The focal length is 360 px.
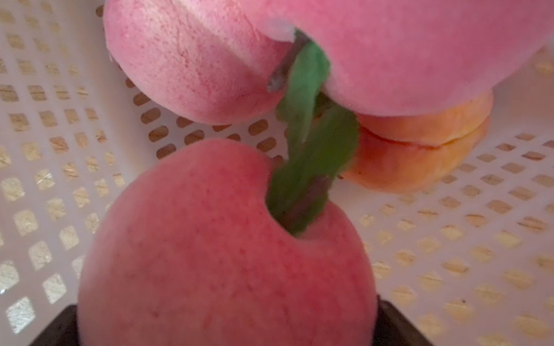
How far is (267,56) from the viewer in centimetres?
12.1

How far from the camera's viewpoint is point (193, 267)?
7.6 cm

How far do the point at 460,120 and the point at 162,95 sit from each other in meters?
0.107

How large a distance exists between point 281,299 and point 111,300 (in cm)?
3.6

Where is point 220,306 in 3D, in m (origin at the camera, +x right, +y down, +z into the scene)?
(-0.012, 0.024, 0.075)

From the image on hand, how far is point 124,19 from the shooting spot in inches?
4.50

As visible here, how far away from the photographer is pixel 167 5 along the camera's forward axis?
112 millimetres

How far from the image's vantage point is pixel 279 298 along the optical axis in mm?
79

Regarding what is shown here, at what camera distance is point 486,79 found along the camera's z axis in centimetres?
8.7

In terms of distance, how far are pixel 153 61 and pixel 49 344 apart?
0.082 m

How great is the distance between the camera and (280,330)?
77mm

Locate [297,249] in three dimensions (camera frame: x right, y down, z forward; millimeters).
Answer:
(4, 15, 84)

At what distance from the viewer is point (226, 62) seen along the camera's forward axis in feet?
0.395

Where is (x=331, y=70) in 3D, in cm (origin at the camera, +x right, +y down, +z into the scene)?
(1.3, -2.4, 8.8)

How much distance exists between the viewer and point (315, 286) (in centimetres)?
8.3
